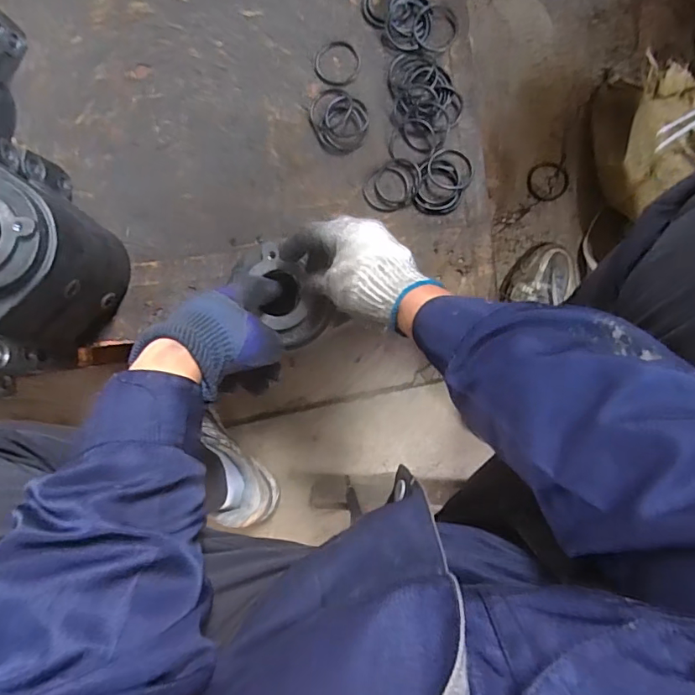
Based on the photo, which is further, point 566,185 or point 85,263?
point 566,185

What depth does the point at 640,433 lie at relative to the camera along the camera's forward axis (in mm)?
232

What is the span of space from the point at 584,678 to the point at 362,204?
51.8 centimetres

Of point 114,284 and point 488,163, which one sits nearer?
point 114,284

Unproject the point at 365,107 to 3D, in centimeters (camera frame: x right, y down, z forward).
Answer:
(2.1, -28.1, 59.2)

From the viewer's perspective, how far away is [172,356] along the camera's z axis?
1.088 feet

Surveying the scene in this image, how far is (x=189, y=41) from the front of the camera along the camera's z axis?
61.5 cm

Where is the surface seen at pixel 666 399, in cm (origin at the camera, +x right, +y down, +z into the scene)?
(15.0, 2.4, 23.7)

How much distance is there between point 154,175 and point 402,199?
0.991 feet

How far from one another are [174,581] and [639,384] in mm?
263

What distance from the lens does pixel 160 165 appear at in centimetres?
60.9

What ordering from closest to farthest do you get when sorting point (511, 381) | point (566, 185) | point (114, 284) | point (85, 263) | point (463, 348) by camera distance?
point (511, 381) < point (463, 348) < point (85, 263) < point (114, 284) < point (566, 185)

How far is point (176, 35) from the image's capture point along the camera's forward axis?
616 millimetres

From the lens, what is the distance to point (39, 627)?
23.5 cm

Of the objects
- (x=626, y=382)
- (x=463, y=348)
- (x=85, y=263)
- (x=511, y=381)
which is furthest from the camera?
(x=85, y=263)

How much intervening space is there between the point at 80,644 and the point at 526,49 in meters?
0.822

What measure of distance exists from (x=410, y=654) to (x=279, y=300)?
381 mm

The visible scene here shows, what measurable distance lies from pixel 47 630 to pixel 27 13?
28.06 inches

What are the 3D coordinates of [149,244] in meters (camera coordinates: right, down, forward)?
(-0.241, -0.126, 0.615)

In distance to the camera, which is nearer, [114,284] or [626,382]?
[626,382]

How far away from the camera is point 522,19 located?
2.323ft

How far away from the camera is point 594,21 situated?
706 mm

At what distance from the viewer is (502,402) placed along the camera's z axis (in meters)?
0.294
